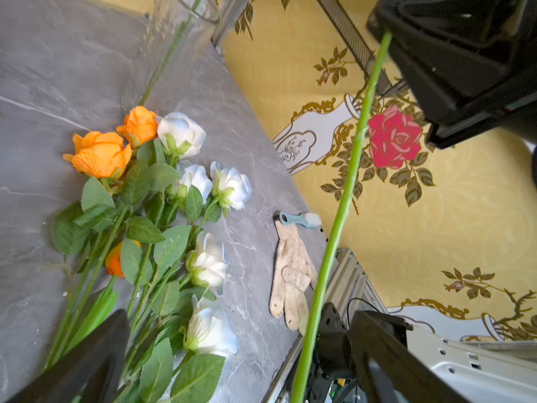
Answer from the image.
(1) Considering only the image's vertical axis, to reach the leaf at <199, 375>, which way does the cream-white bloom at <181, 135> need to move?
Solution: down
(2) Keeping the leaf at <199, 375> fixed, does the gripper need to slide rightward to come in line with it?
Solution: no
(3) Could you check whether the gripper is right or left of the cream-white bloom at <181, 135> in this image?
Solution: right
